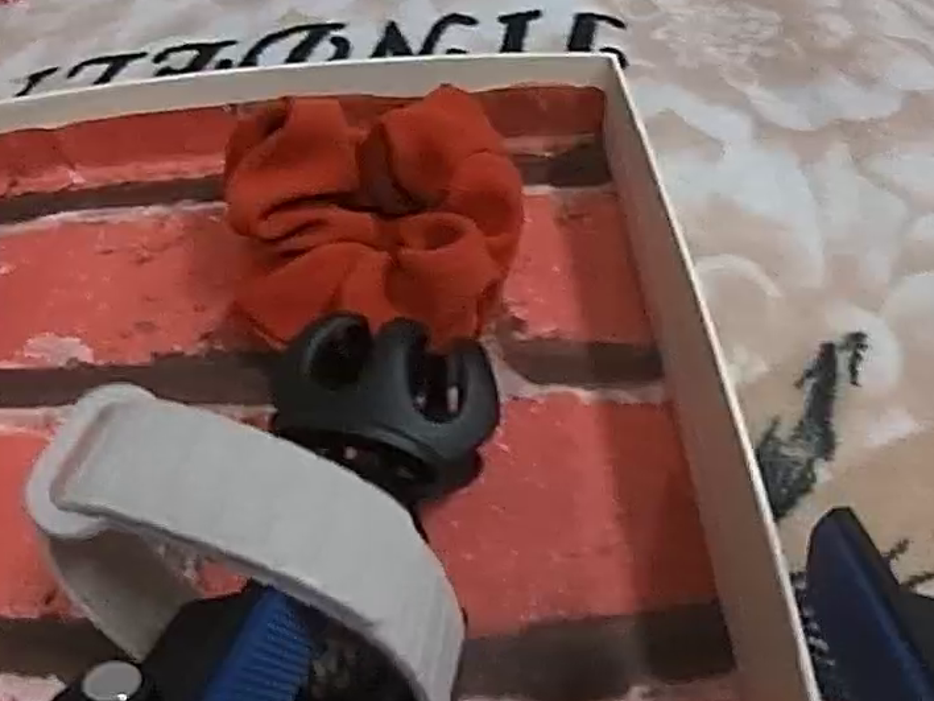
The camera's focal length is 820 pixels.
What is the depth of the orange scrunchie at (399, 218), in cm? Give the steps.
Real span ≈ 7.3 cm
Edges: (233, 230), (521, 209)
Span in the image = √((521 - 233)² + (230 - 209)²) = 289 px
Depth = focal length × real span / span in the image = 820 × 7.3 / 289 = 20.7 cm
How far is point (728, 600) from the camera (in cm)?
15.6
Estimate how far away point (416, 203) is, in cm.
20.3
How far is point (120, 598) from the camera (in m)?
0.12
